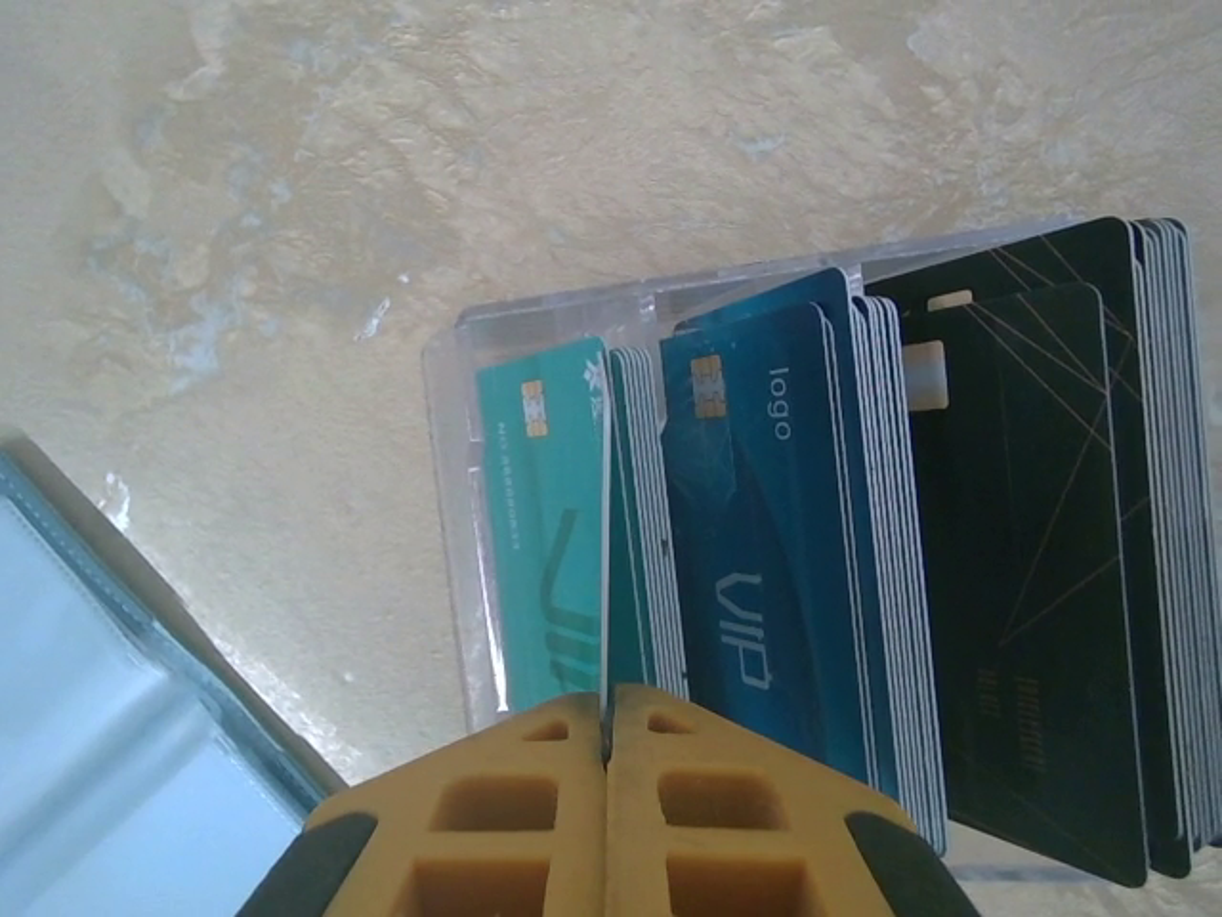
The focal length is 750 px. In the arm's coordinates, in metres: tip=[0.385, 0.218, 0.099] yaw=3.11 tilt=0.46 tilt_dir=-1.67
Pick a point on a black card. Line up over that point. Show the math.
Black card: pixel (1016, 469)
Where the gripper would land: (606, 651)
Error right in the image ≈ 0.061 m
Error up in the image ≈ 0.032 m
Image right, in the arm's axes = (cos(yaw), sin(yaw)) = (cos(3.11), sin(3.11)) = (-1.000, 0.032)
Image up, in the arm's axes = (-sin(yaw), cos(yaw)) = (-0.032, -1.000)
Move = error right × image right + error up × image up = 0.061 × (-1.000, 0.032) + 0.032 × (-0.032, -1.000) = (-0.062, -0.030) m
Target = tip + move = (0.385, 0.218) + (-0.062, -0.030) = (0.323, 0.188) m
Length of the move = √((-0.062)² + (-0.030)²) = 0.069 m
Already lined up (within 0.02 m)? 0.069 ≥ 0.02, so no
